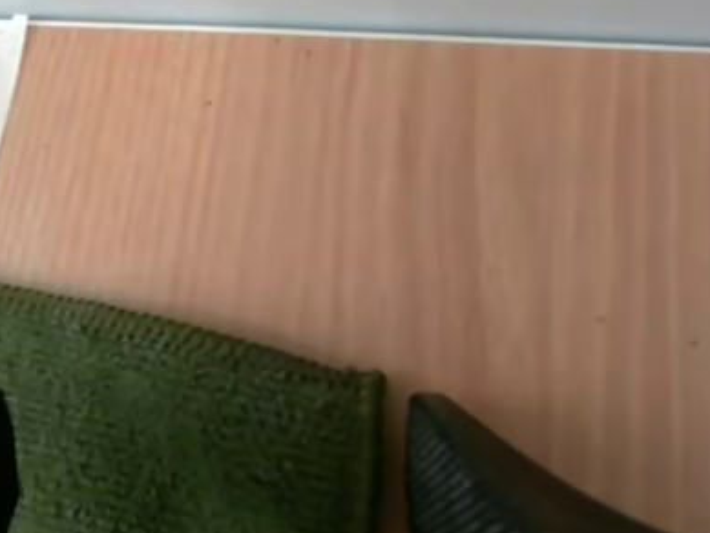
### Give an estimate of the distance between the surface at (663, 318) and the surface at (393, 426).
roughly 2.0 inches

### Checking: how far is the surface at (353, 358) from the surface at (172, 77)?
2.7 inches

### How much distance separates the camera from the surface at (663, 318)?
It's roughly 5.0 inches from the lens.

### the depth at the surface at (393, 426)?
Maybe 5.0 inches.

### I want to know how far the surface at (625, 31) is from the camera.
Its depth is about 5.3 inches.

